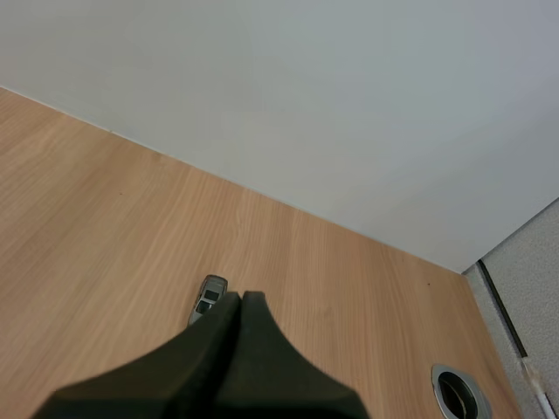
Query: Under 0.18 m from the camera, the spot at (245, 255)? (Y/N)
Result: N
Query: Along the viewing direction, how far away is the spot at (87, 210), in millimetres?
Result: 368 mm from the camera.
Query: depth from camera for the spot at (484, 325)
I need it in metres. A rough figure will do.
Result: Estimated at 0.51 m.
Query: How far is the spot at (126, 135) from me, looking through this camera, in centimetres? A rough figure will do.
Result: Close to 47 cm.
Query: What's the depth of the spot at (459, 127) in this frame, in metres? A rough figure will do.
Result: Roughly 0.42 m from the viewpoint.
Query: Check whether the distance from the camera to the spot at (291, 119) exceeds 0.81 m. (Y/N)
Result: N
